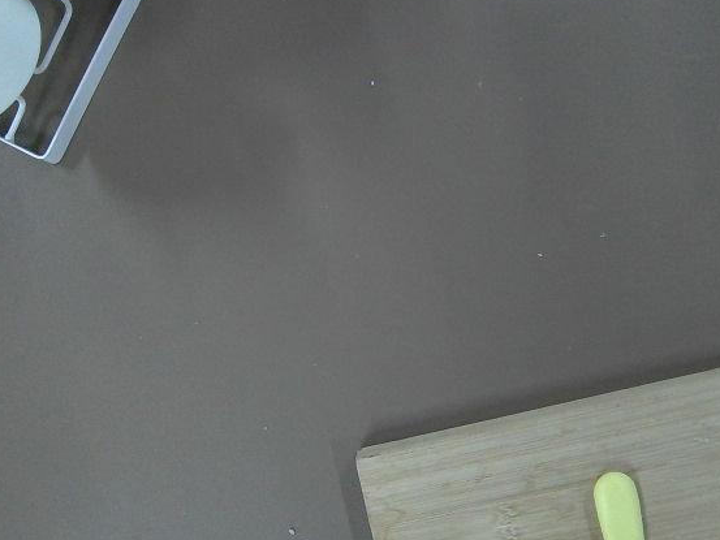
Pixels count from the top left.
- the depth at the spot at (223, 188)? Answer in a sentence.
- The z-distance from the camera to the spot at (223, 188) is 35.1 centimeters.
- Estimate the camera's range to the spot at (641, 340). Answer in a sentence.
- The z-distance from the camera to the spot at (641, 340) is 33.4 centimeters.
- Say the depth of the spot at (595, 201). Answer in a sentence.
- The depth of the spot at (595, 201) is 33.8 centimeters.
- How long would a straight line from the spot at (393, 214) to the spot at (569, 406) be? Answer in a sentence.
- The distance from the spot at (393, 214) to the spot at (569, 406) is 14.2 centimeters.
- how far away is the spot at (569, 406) from the camera in this shot
Answer in a sentence.
- The depth of the spot at (569, 406) is 32.2 centimeters.
- What's the as-the-crow-flies distance from the spot at (223, 188) to the spot at (641, 340)? Answer in a sentence.
- The direct distance between the spot at (223, 188) and the spot at (641, 340) works out to 25.0 centimeters.
- How far do you reckon the spot at (630, 385) is from the spot at (369, 90)? Answer in a sentence.
- The 3D distance between the spot at (630, 385) and the spot at (369, 90) comes to 22.1 centimeters.
- How far back from the lens is the spot at (630, 385)? Answer in a sentence.
- Along the camera's viewing axis, the spot at (630, 385) is 33.3 centimeters out.
